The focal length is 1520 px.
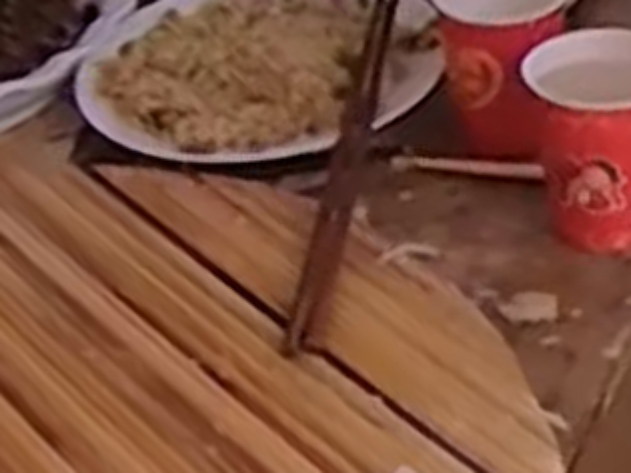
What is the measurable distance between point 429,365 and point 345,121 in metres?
0.18

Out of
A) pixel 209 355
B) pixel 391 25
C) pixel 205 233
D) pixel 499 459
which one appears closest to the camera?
pixel 499 459

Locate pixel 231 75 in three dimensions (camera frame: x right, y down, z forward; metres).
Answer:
(-0.045, -0.087, 0.818)

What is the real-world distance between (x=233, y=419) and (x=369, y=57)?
25.7 cm

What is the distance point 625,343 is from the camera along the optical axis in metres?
0.65

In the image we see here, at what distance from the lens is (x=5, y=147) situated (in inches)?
33.10

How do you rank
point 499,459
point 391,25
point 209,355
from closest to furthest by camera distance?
point 499,459 → point 209,355 → point 391,25

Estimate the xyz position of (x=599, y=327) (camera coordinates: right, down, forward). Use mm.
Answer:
(124, 40, 657)

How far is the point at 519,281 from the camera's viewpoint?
2.279 feet

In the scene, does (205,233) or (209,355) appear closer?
(209,355)

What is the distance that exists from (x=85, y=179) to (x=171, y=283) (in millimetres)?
115

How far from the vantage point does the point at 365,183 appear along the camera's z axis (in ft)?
2.54

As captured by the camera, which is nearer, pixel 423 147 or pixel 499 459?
pixel 499 459

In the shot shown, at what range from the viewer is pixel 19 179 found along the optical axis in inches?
31.00

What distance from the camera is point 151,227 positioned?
73.9 centimetres

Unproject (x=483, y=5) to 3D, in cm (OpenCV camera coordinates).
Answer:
(8.8, -12.2, 79.0)

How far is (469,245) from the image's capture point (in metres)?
0.73

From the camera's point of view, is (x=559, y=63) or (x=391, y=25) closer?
(x=559, y=63)

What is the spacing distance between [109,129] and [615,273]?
0.925 ft

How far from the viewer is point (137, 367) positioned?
0.66 meters

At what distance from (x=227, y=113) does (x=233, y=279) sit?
12.3cm

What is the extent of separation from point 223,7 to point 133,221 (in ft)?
0.59

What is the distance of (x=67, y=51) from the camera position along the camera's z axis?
2.739 feet
